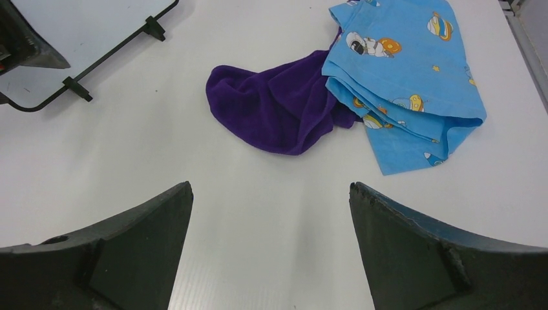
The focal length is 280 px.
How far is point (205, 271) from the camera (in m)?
0.285
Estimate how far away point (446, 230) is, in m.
0.085
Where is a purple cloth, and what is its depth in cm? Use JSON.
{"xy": [274, 106], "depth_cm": 36.6}
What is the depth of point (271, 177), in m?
0.335
